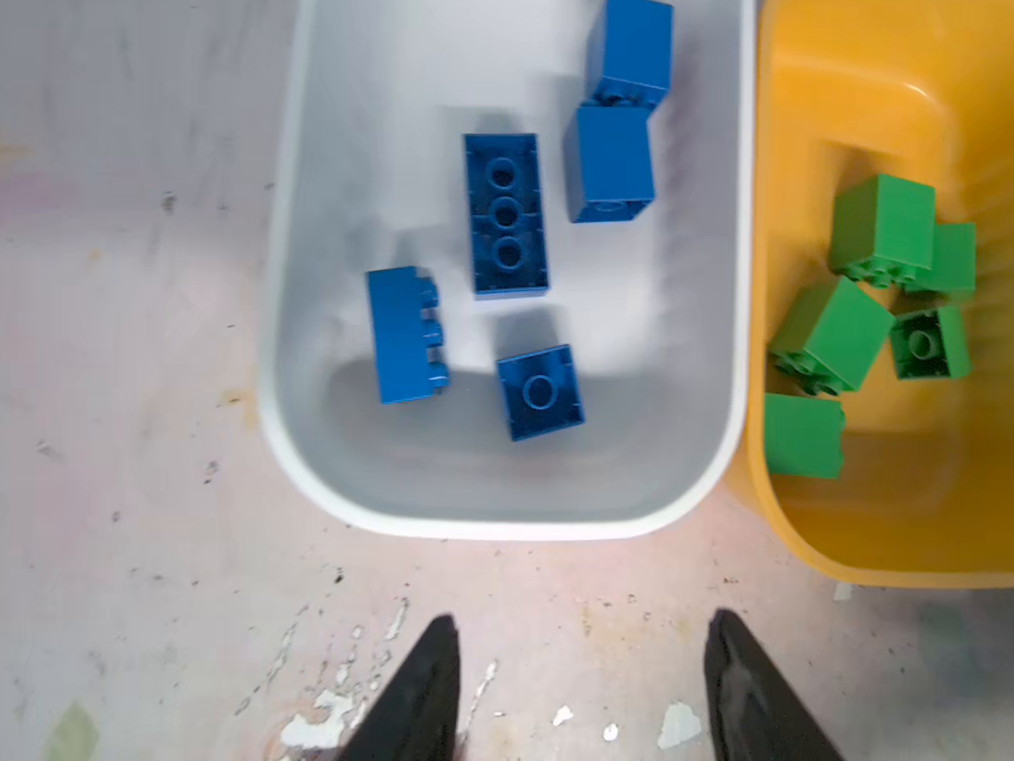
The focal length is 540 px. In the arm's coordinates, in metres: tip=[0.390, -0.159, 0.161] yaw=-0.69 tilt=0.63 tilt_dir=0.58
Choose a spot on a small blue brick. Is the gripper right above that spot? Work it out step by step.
Small blue brick: at (539, 381)
Going straight down, the gripper lands at: (523, 518)
Offset right in the picture: about 0.012 m
Offset up in the picture: about 0.041 m
Picture right, in the arm's axes = (cos(yaw), sin(yaw)) = (cos(-0.69), sin(-0.69)) = (0.771, -0.637)
Picture up, in the arm's axes = (-sin(yaw), cos(yaw)) = (0.637, 0.771)
Move = offset right * picture right + offset up * picture up = 0.012 * (0.771, -0.637) + 0.041 * (0.637, 0.771) = (0.035, 0.024) m
Goal = tip + move = (0.390, -0.159) + (0.035, 0.024) = (0.425, -0.135) m
Distance to move = sqrt(0.035^2 + 0.024^2) = 0.042 m
Lined up (within 0.02 m)? 0.042 >= 0.02, so no
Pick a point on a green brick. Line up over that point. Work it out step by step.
Green brick: at (828, 344)
Going straight down, the gripper lands at: (523, 518)
Offset right in the picture: about 0.135 m
Offset up in the picture: about 0.056 m
Picture right, in the arm's axes = (cos(yaw), sin(yaw)) = (cos(-0.69), sin(-0.69)) = (0.771, -0.637)
Picture up, in the arm's axes = (-sin(yaw), cos(yaw)) = (0.637, 0.771)
Move = offset right * picture right + offset up * picture up = 0.135 * (0.771, -0.637) + 0.056 * (0.637, 0.771) = (0.140, -0.043) m
Goal = tip + move = (0.390, -0.159) + (0.140, -0.043) = (0.530, -0.202) m
Distance to move = sqrt(0.140^2 + (-0.043)^2) = 0.146 m
Already lined up (within 0.02 m)? 0.146 >= 0.02, so no
